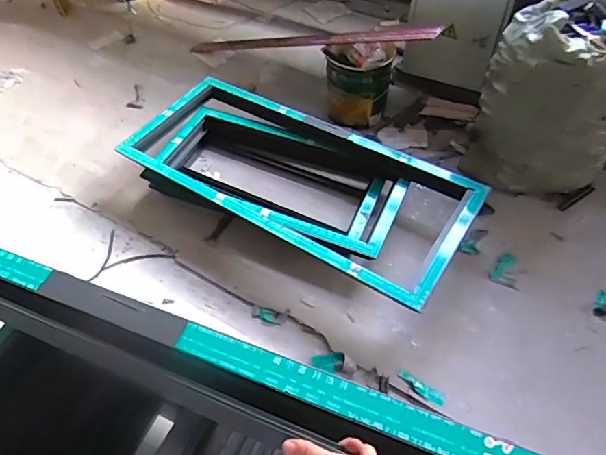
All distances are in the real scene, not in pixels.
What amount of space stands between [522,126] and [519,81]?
0.491ft

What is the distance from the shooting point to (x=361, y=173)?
80.84 inches

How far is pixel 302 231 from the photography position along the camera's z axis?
171.7cm

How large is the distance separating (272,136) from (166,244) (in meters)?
0.68

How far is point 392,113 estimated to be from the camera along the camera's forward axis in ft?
7.72

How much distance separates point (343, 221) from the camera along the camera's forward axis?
2.00 meters

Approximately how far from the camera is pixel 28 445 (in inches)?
48.77

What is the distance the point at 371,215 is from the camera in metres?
1.87

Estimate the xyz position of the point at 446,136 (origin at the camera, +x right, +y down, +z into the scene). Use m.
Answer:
(0.648, -0.415, 2.216)

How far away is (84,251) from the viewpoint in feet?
6.30

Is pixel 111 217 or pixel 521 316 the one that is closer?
pixel 521 316

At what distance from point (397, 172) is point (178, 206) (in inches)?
36.23

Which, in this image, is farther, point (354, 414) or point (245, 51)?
point (245, 51)

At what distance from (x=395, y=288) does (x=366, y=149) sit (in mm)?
673

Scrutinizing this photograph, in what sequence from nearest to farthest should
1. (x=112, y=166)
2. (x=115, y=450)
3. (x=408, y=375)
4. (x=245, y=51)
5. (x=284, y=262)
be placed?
(x=115, y=450) → (x=408, y=375) → (x=284, y=262) → (x=112, y=166) → (x=245, y=51)

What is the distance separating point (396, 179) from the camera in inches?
76.91

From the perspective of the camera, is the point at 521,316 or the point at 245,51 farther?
the point at 245,51

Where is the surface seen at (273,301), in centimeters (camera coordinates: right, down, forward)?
(-10.6, 26.1, 170.4)

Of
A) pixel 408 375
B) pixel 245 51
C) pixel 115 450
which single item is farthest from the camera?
pixel 245 51

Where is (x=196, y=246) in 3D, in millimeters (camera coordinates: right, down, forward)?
(-420, 73, 1883)

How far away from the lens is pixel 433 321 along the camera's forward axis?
164.1cm

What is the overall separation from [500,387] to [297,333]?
649mm

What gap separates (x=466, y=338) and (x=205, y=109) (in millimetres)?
1472
